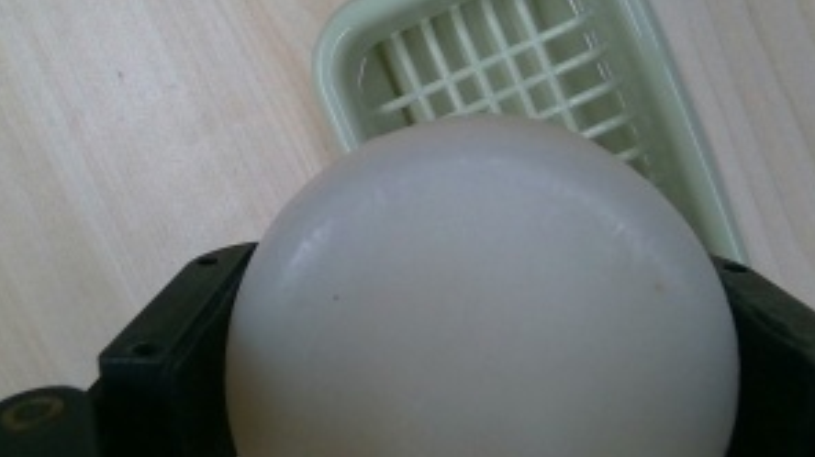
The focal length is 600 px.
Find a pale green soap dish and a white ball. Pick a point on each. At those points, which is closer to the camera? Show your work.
Pale green soap dish: at (513, 31), depth ≈ 17.2 cm
White ball: at (485, 356), depth ≈ 6.9 cm
Compare the depths: 6.9 < 17.2
Closer to the camera: white ball
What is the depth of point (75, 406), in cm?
6.5
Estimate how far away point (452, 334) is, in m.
0.069
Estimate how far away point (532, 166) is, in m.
0.069
